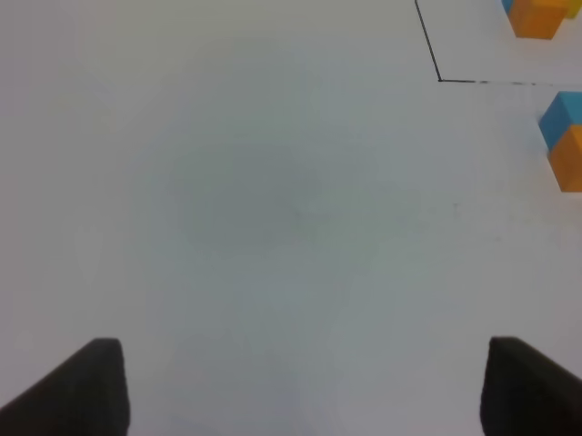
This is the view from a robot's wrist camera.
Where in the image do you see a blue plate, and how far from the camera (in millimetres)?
blue plate not visible
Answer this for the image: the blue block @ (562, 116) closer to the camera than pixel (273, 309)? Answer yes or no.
no
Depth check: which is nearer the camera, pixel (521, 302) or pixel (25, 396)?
pixel (25, 396)
